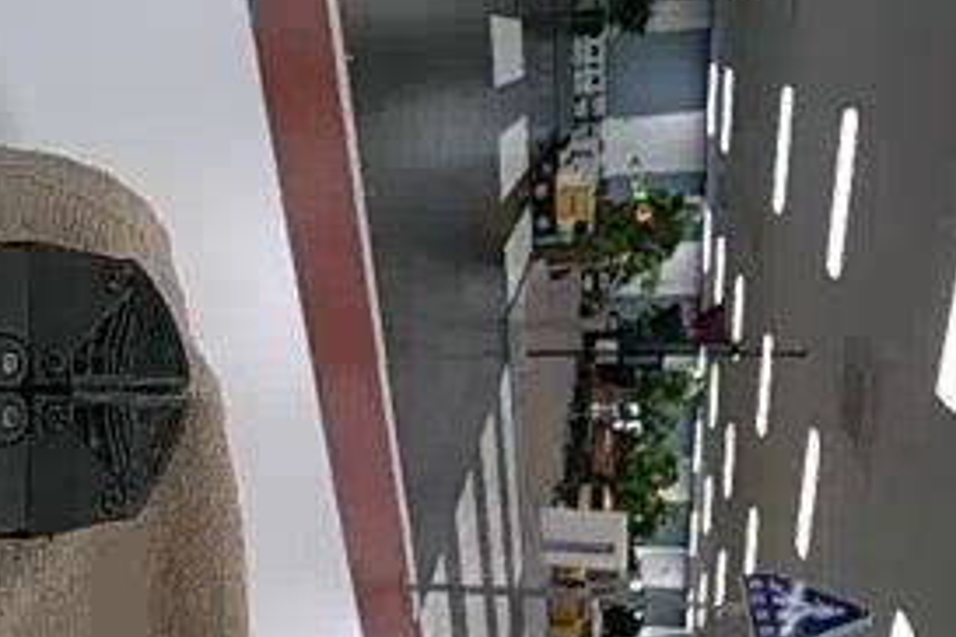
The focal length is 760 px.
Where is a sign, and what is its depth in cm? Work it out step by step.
Location: (800, 617)
Edge pixels: (747, 614), (866, 614)
Size in pixels = 866 − 747 = 119 px
Actual size ≈ 47.0 cm
Distance = focal length × actual size / size in pixels = 760 × 47.0 / 119 = 300.2 cm
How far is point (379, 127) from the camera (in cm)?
341.9
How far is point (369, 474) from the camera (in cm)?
333.8
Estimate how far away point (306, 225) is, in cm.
267.8
